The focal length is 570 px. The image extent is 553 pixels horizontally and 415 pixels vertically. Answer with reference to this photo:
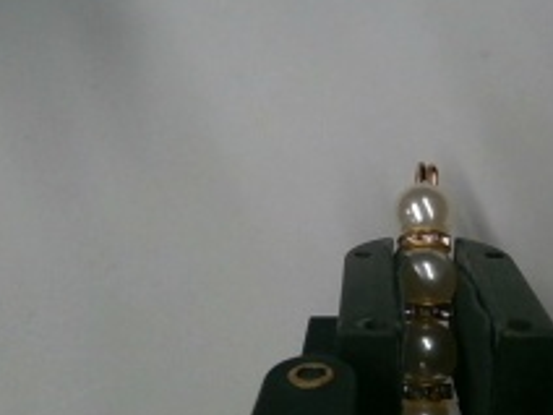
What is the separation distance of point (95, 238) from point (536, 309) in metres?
0.111

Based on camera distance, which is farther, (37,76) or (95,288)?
(37,76)

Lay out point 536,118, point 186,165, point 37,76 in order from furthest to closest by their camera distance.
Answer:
point 37,76, point 186,165, point 536,118

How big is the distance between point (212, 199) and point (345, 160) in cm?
3.4

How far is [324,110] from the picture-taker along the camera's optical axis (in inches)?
5.62

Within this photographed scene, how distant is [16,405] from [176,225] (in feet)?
0.183

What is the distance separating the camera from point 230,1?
0.161 meters

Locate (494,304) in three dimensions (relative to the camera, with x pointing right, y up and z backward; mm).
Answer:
(29, -13, -72)

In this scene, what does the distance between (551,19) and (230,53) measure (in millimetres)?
82

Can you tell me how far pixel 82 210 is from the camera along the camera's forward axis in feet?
0.501

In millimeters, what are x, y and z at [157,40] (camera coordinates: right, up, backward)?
(-31, 45, -163)

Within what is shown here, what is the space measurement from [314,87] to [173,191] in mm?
44

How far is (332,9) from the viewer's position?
15.1 centimetres

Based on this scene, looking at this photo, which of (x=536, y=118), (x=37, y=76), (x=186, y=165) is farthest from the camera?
(x=37, y=76)

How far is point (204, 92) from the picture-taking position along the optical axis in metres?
0.154

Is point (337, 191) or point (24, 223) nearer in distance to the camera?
point (337, 191)

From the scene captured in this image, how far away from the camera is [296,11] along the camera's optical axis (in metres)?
0.154

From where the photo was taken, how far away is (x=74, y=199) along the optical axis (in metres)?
0.154

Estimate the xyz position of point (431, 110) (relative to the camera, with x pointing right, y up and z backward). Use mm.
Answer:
(38, 23, -135)

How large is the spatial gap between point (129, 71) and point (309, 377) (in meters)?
0.118

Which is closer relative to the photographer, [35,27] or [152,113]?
[152,113]

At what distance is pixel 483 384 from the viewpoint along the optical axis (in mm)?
68

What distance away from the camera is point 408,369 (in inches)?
3.27
